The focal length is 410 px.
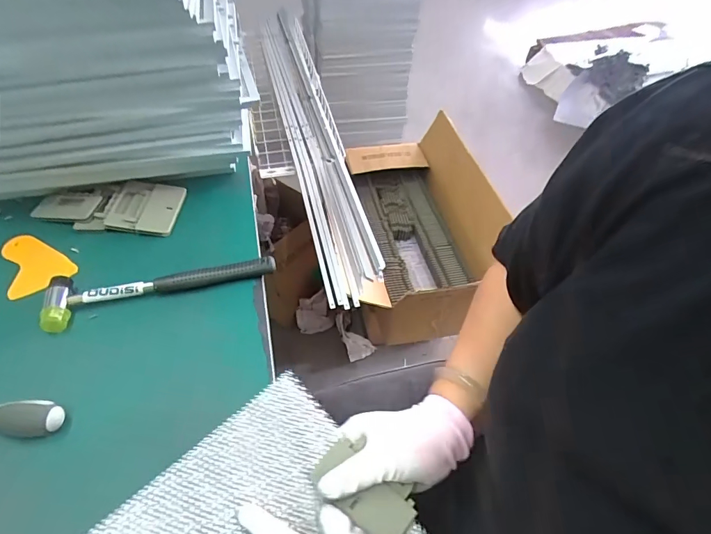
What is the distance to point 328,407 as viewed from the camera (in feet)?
1.785

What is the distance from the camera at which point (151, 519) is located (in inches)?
12.88

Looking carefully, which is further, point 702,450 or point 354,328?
point 354,328

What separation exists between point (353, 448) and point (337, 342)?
90.4cm

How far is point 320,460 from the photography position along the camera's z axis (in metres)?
0.355

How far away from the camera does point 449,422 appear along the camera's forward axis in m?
0.355

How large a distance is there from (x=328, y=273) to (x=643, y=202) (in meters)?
0.611

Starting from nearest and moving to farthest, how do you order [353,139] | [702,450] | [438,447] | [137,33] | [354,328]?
[702,450]
[438,447]
[137,33]
[354,328]
[353,139]

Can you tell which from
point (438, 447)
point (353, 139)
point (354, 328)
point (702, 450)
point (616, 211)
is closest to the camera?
point (702, 450)

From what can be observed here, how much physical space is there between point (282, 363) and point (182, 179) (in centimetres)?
74.9

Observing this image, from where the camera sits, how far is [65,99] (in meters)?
0.430

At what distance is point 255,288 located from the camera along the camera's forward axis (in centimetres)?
47.7

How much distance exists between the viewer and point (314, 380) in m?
1.182

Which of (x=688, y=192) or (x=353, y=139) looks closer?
(x=688, y=192)

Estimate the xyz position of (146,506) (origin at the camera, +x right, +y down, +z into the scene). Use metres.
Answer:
(-0.169, 0.193, 0.332)

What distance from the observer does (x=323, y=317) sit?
1238mm

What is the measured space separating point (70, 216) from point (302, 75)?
0.838 m

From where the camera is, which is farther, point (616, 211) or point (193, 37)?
point (193, 37)

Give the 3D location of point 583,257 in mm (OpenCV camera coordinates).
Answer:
(143, -6, 260)

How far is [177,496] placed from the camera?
33.8 cm

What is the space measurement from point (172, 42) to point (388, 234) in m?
0.792

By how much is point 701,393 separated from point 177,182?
1.875 feet

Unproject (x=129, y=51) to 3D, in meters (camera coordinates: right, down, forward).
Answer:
(-0.220, -0.209, 0.399)
